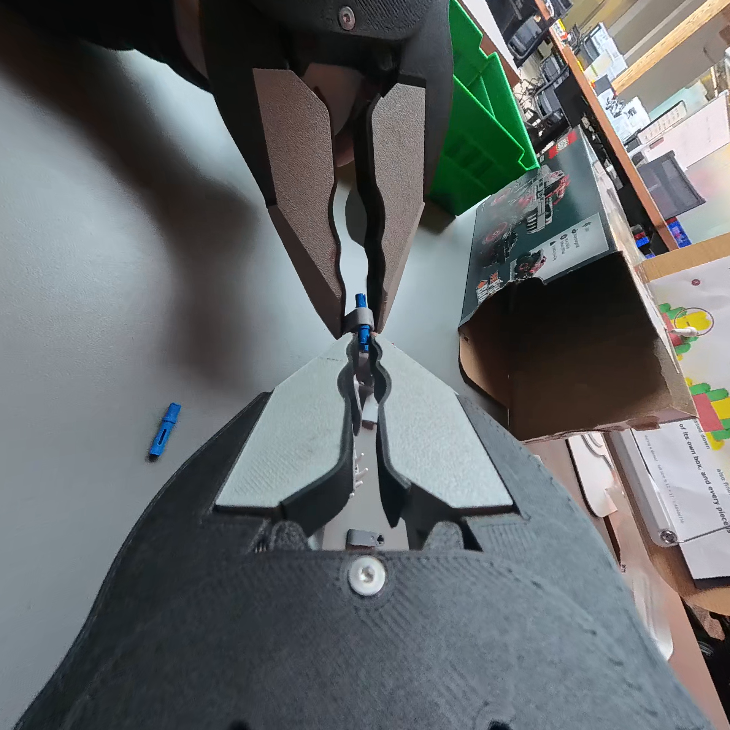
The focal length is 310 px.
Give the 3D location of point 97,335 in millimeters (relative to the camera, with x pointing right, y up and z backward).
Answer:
(-122, 14, -140)

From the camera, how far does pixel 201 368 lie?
0.16 meters

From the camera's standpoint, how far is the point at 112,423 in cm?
13.3

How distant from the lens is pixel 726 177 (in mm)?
4089

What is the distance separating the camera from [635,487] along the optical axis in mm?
302

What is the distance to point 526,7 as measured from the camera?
7.627 feet

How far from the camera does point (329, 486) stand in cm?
6.9

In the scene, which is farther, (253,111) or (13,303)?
(13,303)

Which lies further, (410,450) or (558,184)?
(558,184)

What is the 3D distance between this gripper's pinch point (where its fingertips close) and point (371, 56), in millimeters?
108

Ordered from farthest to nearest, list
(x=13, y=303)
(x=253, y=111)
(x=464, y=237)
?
1. (x=464, y=237)
2. (x=13, y=303)
3. (x=253, y=111)

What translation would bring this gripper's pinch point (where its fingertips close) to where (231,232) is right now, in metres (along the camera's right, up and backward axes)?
(-0.087, 0.072, -0.047)

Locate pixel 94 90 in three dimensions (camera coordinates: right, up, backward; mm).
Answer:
(-155, 157, -176)

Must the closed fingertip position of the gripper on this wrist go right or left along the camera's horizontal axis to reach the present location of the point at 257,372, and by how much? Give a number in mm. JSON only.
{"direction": "left", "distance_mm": 62}

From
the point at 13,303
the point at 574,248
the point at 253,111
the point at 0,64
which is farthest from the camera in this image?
the point at 574,248

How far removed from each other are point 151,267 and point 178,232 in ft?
0.10

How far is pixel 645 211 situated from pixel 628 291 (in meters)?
1.64

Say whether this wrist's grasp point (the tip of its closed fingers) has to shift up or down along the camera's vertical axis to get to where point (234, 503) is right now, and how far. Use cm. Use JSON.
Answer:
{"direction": "down", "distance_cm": 4.3}

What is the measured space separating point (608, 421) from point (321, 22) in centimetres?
28.1

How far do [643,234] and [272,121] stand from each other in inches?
83.45

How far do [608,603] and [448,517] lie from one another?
27mm

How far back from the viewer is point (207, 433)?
0.15 metres

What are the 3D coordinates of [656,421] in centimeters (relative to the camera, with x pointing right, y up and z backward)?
(20.7, -4.0, -21.7)

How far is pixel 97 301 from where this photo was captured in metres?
0.14

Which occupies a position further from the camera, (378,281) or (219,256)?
(219,256)

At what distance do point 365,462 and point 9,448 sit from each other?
0.16 m

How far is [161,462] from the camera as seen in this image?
0.456 ft
